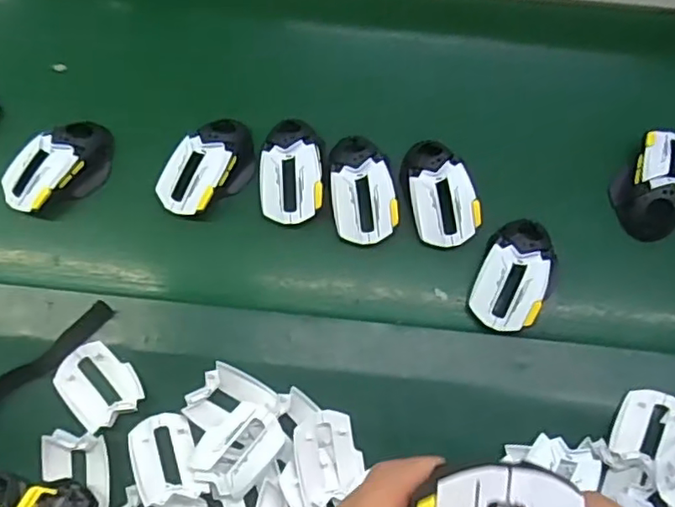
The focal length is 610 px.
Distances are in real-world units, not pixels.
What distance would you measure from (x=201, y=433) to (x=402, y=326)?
211 mm

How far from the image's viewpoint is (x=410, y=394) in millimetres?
543

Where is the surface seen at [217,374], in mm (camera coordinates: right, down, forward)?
(-110, 111, 561)

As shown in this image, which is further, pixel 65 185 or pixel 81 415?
pixel 65 185

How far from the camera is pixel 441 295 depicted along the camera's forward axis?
60.8 cm

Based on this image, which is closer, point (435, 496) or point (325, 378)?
point (435, 496)

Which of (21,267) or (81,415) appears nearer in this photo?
(81,415)

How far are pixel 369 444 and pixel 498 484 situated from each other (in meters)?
0.350

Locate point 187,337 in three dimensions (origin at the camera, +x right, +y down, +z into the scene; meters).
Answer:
(-0.142, 0.079, 0.583)

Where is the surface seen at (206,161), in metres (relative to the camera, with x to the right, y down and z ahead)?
(-0.131, -0.091, 0.611)

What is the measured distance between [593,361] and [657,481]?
0.378 feet

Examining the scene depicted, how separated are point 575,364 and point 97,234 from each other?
0.485 metres

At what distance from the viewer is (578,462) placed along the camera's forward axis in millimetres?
532

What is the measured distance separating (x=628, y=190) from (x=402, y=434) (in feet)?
1.105

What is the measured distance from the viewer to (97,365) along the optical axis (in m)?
0.571

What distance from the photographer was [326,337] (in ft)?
1.887

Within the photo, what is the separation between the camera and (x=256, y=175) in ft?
2.068

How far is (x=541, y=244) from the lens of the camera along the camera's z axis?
590 millimetres

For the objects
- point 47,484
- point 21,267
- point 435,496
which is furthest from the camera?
point 21,267

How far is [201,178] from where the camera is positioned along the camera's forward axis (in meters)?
0.610

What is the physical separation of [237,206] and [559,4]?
457mm

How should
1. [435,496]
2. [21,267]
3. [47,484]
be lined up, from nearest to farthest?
[435,496], [47,484], [21,267]

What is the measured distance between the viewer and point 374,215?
1.984 feet
